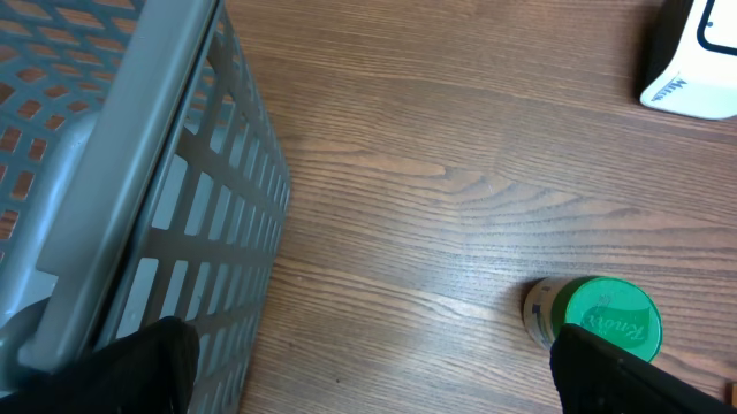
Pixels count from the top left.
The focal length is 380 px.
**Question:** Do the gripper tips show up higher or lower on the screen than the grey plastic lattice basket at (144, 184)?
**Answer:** lower

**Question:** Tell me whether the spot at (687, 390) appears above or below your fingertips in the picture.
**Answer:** below

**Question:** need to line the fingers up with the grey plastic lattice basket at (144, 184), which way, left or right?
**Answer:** left

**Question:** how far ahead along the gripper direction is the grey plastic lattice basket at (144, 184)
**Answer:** 0.8 centimeters

